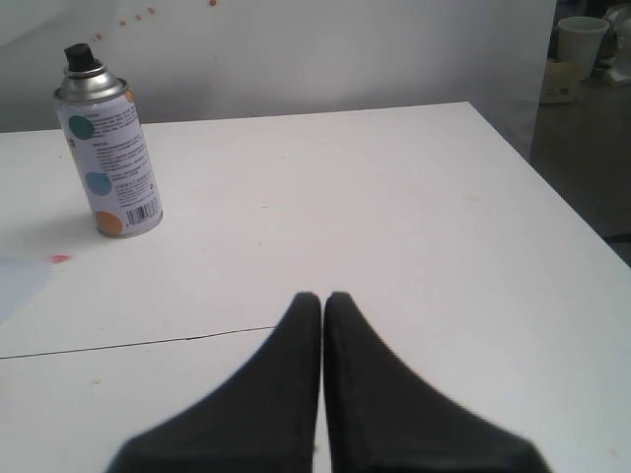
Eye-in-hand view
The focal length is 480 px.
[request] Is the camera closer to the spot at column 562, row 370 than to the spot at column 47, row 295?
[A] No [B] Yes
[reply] B
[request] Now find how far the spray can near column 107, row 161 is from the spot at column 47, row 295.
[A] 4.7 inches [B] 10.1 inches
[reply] A
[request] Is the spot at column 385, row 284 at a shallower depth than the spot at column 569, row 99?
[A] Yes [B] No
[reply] A
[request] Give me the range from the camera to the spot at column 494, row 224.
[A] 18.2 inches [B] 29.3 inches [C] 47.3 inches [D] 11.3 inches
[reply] A
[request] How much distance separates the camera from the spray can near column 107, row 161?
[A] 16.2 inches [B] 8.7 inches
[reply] A
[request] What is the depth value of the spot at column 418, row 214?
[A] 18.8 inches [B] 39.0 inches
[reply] A
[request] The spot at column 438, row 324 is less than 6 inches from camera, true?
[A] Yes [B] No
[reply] B
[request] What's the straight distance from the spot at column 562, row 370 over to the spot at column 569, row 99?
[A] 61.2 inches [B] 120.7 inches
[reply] B
